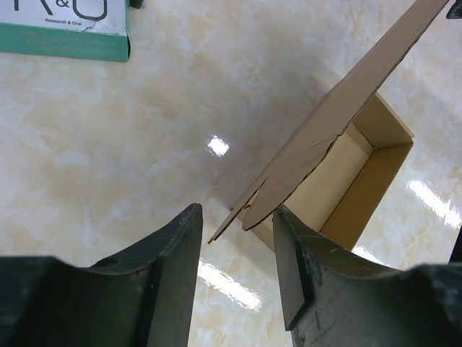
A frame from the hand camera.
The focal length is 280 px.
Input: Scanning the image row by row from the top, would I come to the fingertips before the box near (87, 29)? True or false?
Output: False
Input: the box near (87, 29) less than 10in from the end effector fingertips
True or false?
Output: True
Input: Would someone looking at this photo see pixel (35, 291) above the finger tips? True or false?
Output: False
